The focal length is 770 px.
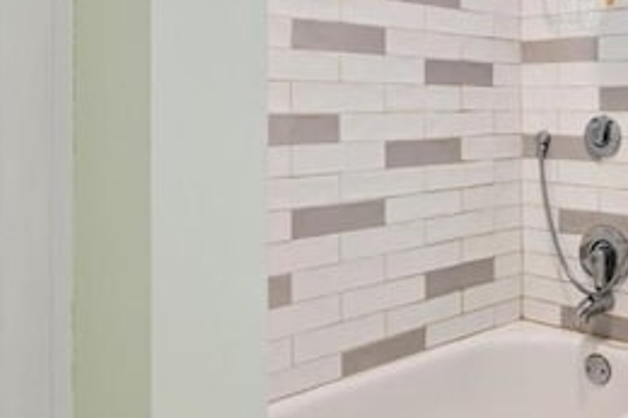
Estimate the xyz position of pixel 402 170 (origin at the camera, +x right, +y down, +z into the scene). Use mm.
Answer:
(258, -112, 2221)

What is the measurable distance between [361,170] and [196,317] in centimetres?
126

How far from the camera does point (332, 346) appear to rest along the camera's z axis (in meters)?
2.14

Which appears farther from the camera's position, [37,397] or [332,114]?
[332,114]

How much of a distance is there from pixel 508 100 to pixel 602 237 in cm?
55

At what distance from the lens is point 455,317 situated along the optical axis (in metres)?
2.42

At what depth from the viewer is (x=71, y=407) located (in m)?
1.14

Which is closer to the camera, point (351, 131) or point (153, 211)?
point (153, 211)

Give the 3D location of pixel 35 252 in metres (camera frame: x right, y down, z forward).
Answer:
(-0.34, 0.05, 1.10)

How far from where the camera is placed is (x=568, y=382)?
7.68 feet

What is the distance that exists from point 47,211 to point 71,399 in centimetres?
25

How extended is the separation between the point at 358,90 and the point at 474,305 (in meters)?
0.83

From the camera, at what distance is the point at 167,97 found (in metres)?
0.86

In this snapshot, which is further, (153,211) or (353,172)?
(353,172)

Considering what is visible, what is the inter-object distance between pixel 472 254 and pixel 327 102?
0.74 m

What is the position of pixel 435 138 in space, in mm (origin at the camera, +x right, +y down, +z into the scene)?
(368, -209, 2282)

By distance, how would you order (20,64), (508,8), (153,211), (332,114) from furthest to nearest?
(508,8)
(332,114)
(20,64)
(153,211)

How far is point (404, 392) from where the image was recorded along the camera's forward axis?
7.33 feet

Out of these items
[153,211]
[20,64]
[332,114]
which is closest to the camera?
[153,211]

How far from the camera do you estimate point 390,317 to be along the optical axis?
7.37 feet

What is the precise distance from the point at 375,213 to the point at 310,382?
465 mm

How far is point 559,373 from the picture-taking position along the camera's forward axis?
236cm

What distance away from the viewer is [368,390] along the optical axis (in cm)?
215
